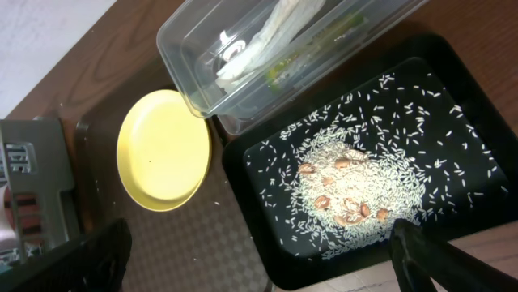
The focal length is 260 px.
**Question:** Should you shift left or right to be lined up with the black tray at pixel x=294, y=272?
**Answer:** Right, I think.

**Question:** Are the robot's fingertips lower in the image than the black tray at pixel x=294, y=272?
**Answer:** No.

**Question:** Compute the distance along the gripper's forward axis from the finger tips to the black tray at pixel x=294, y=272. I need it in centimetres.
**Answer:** Close to 15.4cm.

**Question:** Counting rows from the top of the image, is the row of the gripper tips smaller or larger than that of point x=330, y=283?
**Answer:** The row number is smaller for the gripper tips.

